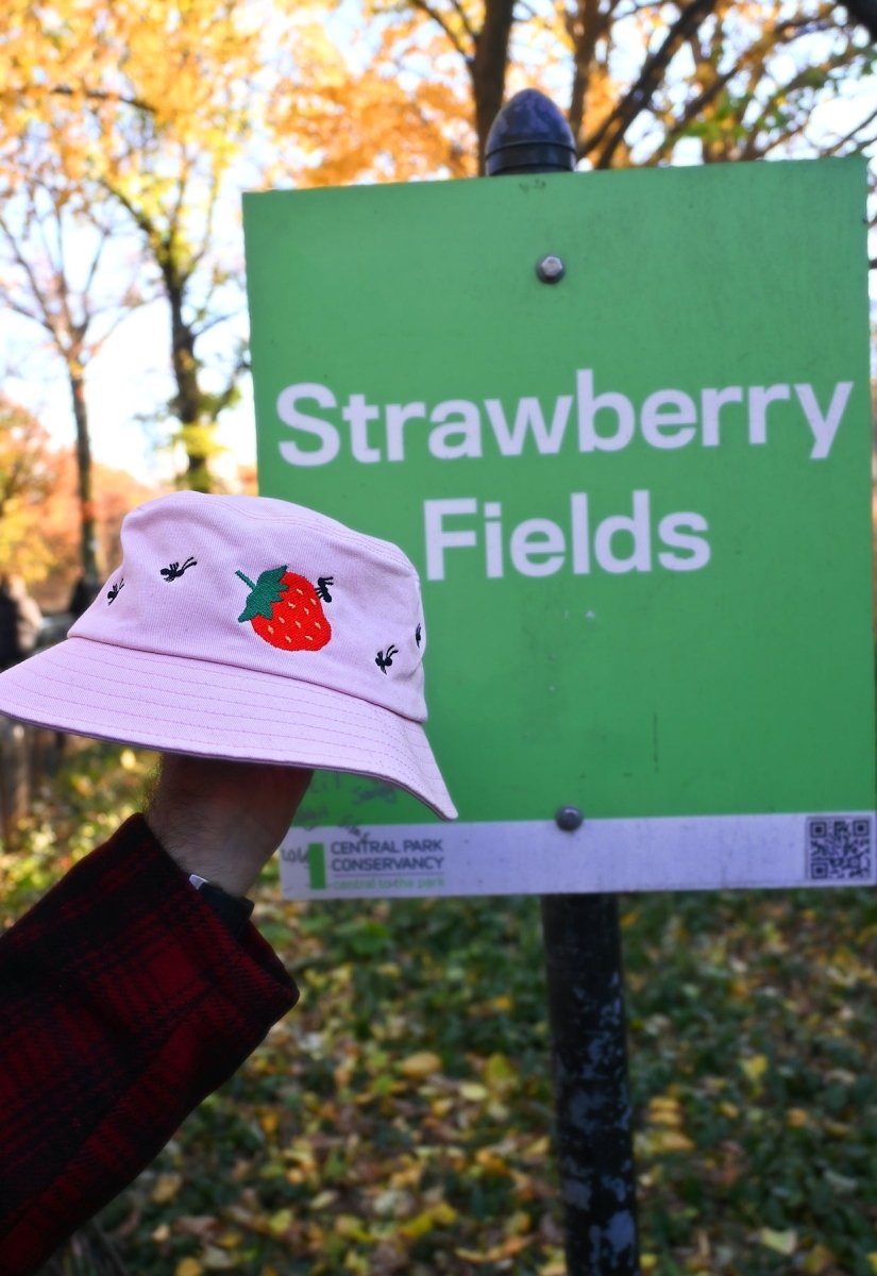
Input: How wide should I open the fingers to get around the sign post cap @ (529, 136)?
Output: 0.07m
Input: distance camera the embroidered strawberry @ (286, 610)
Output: 1.05m
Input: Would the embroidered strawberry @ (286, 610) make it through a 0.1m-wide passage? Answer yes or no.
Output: Yes
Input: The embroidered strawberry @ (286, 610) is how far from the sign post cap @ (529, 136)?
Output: 0.52m
